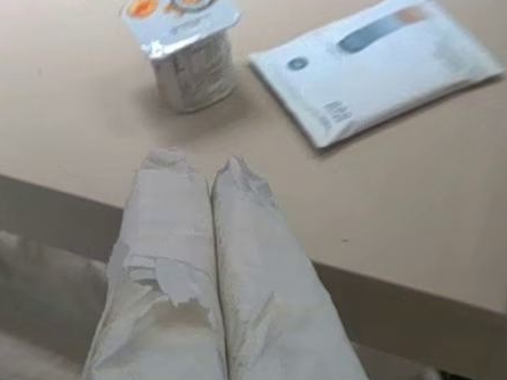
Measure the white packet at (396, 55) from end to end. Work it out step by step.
Actual span ≈ 12.3 cm
Edges: (283, 104), (463, 27)
Span in pixels = sqrt((463 - 283)^2 + (104 - 27)^2) = 196 px
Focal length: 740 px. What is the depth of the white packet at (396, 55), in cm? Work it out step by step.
Depth = focal length * actual span / span in pixels = 740 * 12.3 / 196 = 46.4 cm
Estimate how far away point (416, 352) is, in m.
0.440
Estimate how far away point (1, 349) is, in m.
1.002
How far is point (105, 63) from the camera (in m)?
0.530
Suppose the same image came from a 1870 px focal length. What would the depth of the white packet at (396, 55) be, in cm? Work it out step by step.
Depth = focal length * actual span / span in pixels = 1870 * 12.3 / 196 = 117.4 cm
